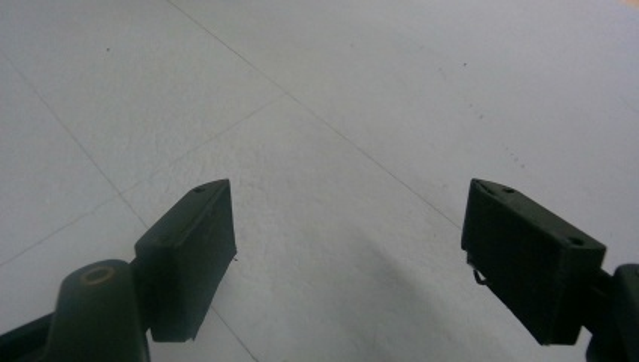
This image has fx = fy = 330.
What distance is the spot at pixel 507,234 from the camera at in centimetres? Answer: approximately 7.8 cm
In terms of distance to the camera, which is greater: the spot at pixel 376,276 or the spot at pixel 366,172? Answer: the spot at pixel 366,172
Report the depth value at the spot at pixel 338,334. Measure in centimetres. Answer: approximately 11.4 cm
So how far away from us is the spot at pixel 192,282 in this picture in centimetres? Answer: approximately 7.0 cm
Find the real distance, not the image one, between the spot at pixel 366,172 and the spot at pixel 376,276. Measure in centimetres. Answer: approximately 4.9 cm
